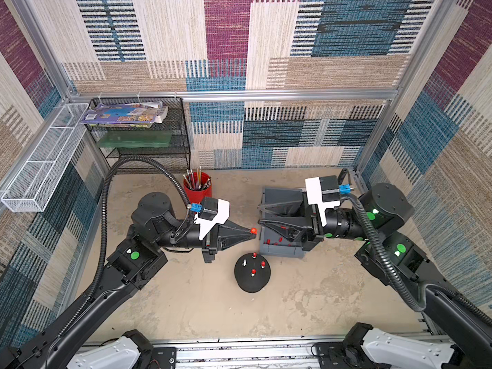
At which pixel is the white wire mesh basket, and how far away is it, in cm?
(30, 189), 71.3 cm
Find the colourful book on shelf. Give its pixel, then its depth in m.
(139, 114), 0.836 m
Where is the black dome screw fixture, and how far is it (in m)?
(253, 271), 0.784 m
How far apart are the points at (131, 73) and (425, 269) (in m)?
0.96
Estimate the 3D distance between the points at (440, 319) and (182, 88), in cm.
93.7
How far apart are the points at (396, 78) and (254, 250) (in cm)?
80.0
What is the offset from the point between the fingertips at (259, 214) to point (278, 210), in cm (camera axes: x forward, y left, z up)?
2.5, -3.9, 0.7
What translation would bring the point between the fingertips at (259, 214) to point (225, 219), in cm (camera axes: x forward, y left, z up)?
-3.0, 6.1, -0.5
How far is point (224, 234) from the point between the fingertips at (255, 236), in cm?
6.8
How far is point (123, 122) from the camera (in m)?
0.81
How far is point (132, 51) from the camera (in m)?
0.84
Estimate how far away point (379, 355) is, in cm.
60.7
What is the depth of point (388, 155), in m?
1.06
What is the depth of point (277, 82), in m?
0.94
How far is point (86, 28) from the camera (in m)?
0.79
